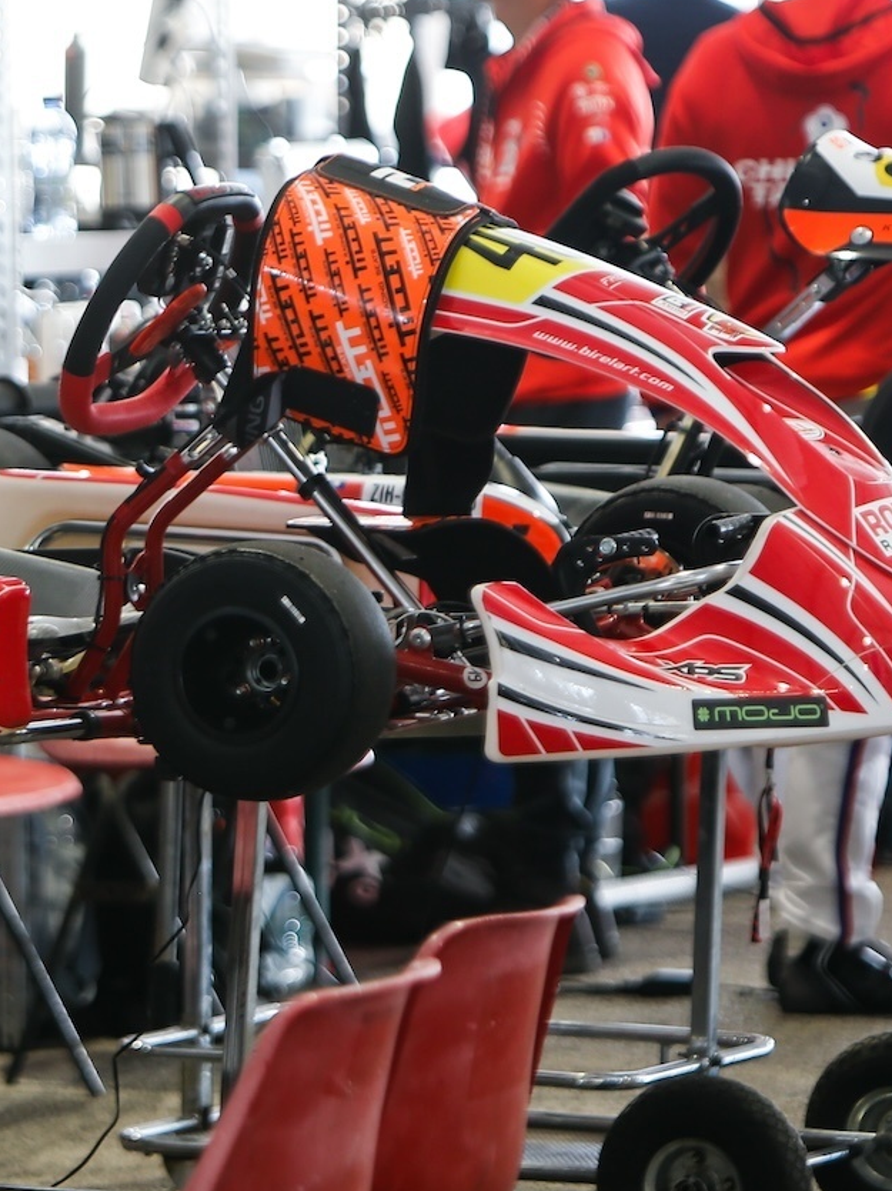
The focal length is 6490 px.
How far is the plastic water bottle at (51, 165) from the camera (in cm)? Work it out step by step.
Opposite edges: (51, 96), (51, 233)
True span ≈ 32.0 cm
Apparent span = 233 − 96 = 137 px
Distance = focal length × true span ÷ apparent span = 6490 × 32.0 ÷ 137 = 1515.9 cm
